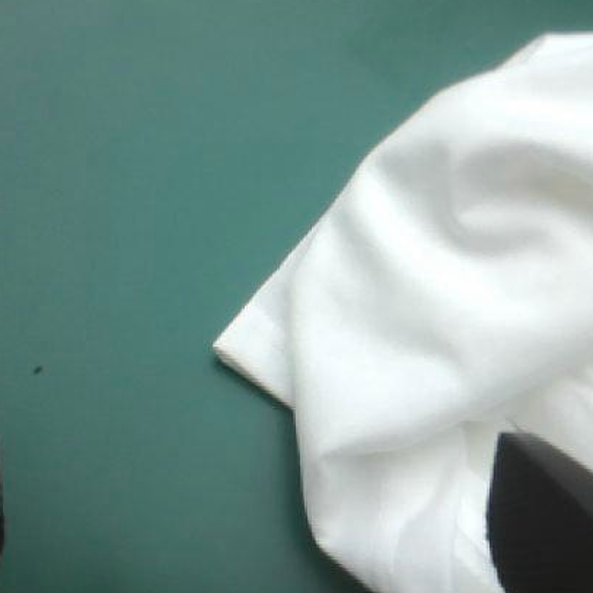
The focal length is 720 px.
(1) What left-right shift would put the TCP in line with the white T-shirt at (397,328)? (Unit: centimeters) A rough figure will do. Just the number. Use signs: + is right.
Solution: +5
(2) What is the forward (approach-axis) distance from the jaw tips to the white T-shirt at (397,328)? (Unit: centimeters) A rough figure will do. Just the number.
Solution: 10
